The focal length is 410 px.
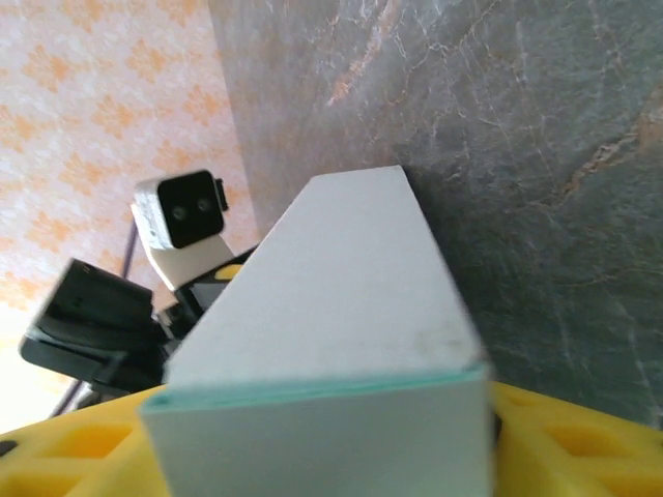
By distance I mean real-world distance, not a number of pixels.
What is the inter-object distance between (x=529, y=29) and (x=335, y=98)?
0.139 meters

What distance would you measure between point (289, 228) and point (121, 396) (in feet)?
0.811

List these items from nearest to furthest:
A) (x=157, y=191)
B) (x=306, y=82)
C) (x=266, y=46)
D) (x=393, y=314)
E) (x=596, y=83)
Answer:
(x=393, y=314), (x=596, y=83), (x=157, y=191), (x=306, y=82), (x=266, y=46)

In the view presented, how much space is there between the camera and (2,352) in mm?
577

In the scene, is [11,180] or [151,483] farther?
[11,180]

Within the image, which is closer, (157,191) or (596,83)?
(596,83)

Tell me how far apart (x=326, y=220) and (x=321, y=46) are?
0.510 feet

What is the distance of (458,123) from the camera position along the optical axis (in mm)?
142

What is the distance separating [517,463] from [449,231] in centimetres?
10.6

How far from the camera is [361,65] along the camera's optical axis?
0.194 m

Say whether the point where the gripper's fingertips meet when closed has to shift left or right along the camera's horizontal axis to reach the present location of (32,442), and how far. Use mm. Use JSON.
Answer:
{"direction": "left", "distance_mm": 48}

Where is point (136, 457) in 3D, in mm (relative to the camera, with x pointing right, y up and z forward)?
(-30, -32, 61)

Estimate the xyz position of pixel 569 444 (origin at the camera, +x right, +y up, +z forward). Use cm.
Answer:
(4.2, -3.6, 7.1)

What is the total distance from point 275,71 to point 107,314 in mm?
221

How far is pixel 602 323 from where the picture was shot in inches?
4.26

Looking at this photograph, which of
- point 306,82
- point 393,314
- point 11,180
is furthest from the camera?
point 11,180

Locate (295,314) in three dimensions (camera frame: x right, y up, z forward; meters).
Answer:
(-0.007, -0.011, 0.067)

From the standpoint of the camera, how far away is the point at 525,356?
0.139m

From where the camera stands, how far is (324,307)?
0.068 m

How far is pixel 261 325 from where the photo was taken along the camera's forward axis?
0.065 m

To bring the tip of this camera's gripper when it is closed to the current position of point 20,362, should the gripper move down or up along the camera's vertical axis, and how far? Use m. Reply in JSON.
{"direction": "down", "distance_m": 0.137}

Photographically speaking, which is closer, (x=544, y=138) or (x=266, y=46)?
(x=544, y=138)

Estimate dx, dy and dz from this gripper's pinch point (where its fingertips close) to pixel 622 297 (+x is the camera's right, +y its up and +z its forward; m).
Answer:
(0.072, 0.022, 0.008)

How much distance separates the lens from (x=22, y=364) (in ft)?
1.923

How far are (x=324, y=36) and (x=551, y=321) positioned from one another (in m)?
0.187

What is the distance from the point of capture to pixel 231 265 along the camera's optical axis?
0.254m

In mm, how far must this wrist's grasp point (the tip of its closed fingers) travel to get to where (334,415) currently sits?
45
